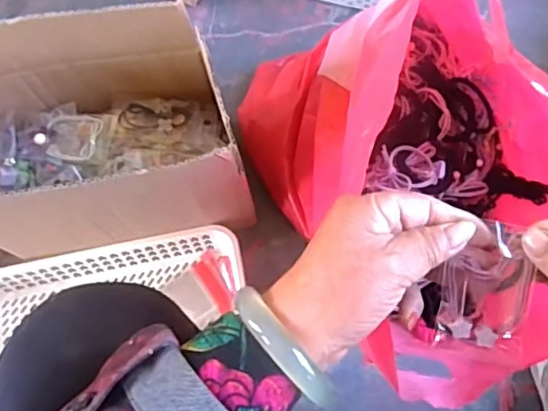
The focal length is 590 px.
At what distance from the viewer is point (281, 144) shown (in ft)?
2.00

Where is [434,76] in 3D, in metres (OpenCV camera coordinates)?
(0.163, -0.130, 0.568)

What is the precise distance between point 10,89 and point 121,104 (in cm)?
9.6

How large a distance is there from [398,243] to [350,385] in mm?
520

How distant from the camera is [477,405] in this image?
29.58 inches

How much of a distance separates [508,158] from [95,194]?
1.257 feet

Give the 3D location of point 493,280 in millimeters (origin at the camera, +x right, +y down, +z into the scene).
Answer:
(120, 40, 310)

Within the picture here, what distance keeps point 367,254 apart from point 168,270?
0.39 meters

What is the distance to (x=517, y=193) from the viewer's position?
55.5cm

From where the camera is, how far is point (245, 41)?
2.368ft

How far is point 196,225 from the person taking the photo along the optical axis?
23.35 inches

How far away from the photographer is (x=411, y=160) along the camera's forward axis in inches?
21.13

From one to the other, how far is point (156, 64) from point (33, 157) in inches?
5.92

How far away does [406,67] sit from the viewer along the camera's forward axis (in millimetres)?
573

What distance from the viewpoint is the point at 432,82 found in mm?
569

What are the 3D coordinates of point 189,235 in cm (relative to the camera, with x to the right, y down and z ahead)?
(-8.2, 2.9, 61.4)

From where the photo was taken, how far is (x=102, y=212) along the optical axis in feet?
1.73
